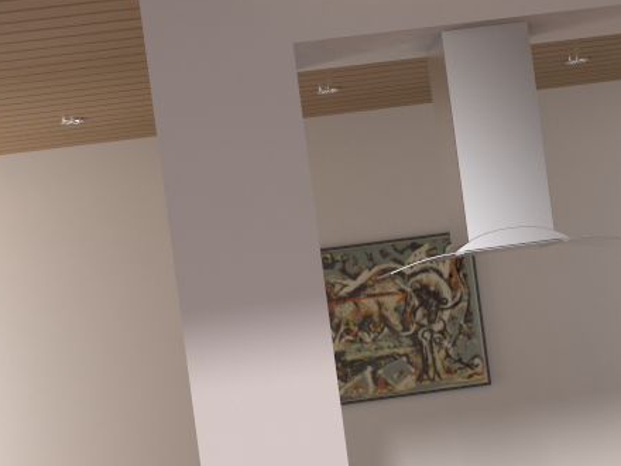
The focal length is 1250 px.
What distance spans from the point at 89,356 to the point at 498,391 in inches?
82.4

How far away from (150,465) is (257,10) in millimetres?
3349

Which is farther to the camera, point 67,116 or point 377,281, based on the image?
point 377,281

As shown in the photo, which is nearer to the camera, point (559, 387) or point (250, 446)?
point (250, 446)

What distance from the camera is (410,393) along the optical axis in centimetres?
635

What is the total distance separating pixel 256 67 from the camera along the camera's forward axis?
3.46 metres

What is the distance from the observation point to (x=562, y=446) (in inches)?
252

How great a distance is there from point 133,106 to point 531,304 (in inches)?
91.1

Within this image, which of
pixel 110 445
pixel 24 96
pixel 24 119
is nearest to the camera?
pixel 24 96

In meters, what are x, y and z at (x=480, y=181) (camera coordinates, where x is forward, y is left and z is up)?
(3.56, -0.48, 0.14)

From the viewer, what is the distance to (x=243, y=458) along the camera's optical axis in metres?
3.37

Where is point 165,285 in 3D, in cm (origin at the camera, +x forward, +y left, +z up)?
(632, 73, -27)

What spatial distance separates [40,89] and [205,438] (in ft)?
6.72

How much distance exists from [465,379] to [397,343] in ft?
1.29

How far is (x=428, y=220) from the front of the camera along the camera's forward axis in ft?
21.1

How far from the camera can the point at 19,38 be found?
4.10m

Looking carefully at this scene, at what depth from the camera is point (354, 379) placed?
20.8 feet

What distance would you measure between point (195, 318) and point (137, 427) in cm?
300

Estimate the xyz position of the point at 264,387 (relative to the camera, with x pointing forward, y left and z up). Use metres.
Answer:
(3.39, 0.13, -0.42)

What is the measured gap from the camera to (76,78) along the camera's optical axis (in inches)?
189

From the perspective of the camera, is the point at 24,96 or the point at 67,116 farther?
the point at 67,116

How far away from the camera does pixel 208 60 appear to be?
3.45 meters

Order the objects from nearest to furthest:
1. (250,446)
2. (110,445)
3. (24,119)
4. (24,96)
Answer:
(250,446) < (24,96) < (24,119) < (110,445)
